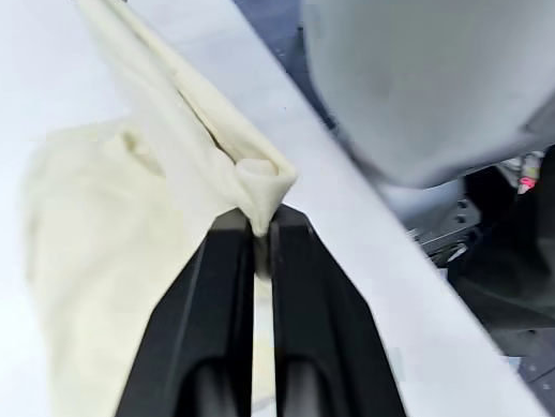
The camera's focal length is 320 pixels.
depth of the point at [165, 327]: 6.1 cm
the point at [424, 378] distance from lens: 17.4 cm
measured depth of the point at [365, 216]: 23.8 cm
